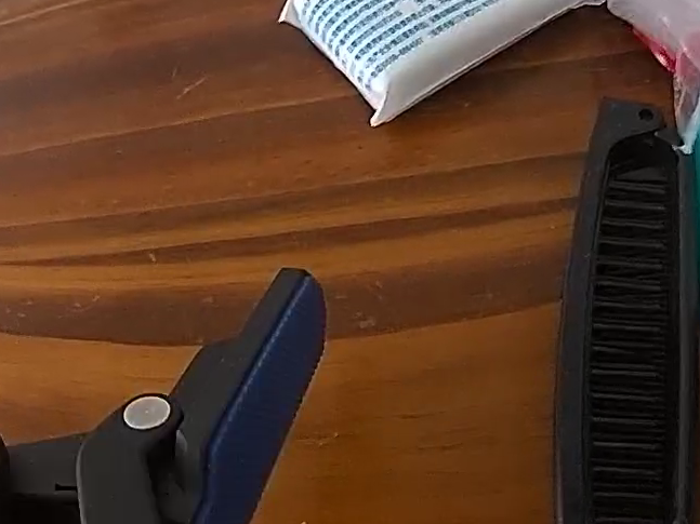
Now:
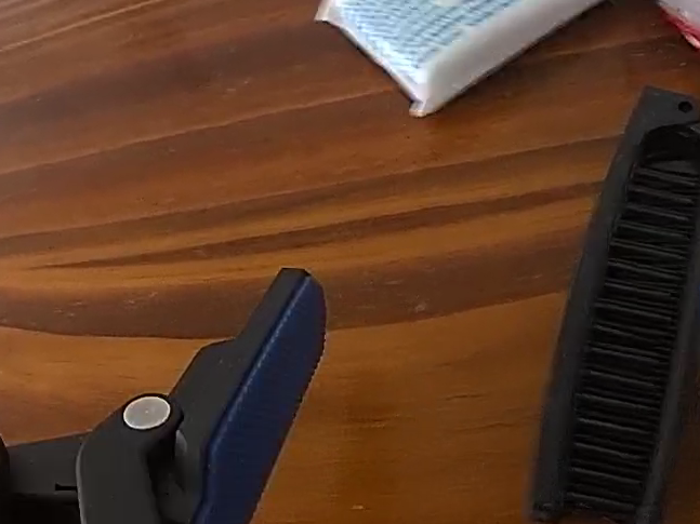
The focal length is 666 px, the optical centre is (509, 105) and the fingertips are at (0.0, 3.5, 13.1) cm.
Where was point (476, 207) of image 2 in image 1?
[431, 221]
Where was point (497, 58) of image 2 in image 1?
[457, 68]
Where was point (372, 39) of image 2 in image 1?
[332, 43]
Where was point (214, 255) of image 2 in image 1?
[162, 260]
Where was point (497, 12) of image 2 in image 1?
[459, 21]
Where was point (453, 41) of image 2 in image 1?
[413, 49]
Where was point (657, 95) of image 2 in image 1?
[619, 114]
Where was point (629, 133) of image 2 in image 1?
[593, 148]
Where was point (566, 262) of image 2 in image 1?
[524, 280]
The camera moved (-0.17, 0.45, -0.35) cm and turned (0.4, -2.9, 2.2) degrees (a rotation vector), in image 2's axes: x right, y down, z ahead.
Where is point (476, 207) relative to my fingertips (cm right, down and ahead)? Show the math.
In image 1: (431, 221)
Lens distortion: small
Corrected for the turn = (431, 221) rotated by (-0.4, 2.9, -2.2) degrees = (469, 228)
Parallax in y = 228 - 207 = 21 px
Pixels from centre = 228 - 105 = 123 px
Depth = (focal length · move down - pixels from centre · move ahead) / parallax = (666 · 0.45 - 123 · (-0.35)) / 21 = (299.7 - (-43.05)) / 21 = 342.75 / 21 = 16.3 cm
Right of the camera = (x - centre x) · depth / focal length = (476 - 509) · 16.3 / 666 = -0.8 cm
Down from the camera = (y - centre y) · depth / focal length = (207 - 105) · 16.3 / 666 = 2.5 cm
From the fingertips = (right, down, depth) - fingertips = (-0.8, 2.5, 16.3) - (0.0, 3.5, 13.1) = (-0.8, -1.0, 3.2) cm
Between the fingers? no
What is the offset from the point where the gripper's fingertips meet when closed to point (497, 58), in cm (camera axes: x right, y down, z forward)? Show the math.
In image 1: (457, 68)
Lens distortion: small
Corrected for the turn = (457, 68) rotated by (-0.4, 2.9, -2.2) degrees = (490, 74)
Parallax in y = 74 - 58 = 16 px
Pixels from centre = 74 - 105 = -31 px
Depth = (focal length · move down - pixels from centre · move ahead) / parallax = (666 · 0.45 - (-31) · (-0.35)) / 16 = (299.7 - 10.85) / 16 = 288.85 / 16 = 18.1 cm
Right of the camera = (x - centre x) · depth / focal length = (497 - 509) · 18.1 / 666 = -0.3 cm
Down from the camera = (y - centre y) · depth / focal length = (58 - 105) · 18.1 / 666 = -1.3 cm
From the fingertips = (right, down, depth) - fingertips = (-0.3, -1.3, 18.1) - (0.0, 3.5, 13.1) = (-0.3, -4.8, 5.0) cm
Between the fingers? no
